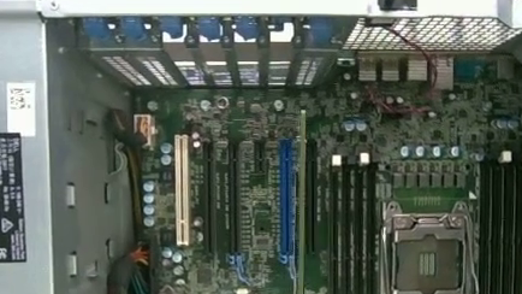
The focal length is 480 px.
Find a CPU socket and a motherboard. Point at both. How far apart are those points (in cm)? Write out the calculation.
CPU socket: at (426, 260), depth ≈ 38.8 cm
Motherboard: at (313, 215), depth ≈ 38.1 cm
Difference across the image ≈ 10.0 cm
Depth difference = 38.8 − 38.1 = 0.7 cm
Straight-line distance = √(difference across the image² + depth difference²) = √(10.0² + 0.7²) = 10.0 cm
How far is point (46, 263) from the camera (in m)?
0.24
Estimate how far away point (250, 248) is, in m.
0.39
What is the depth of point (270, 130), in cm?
38.0
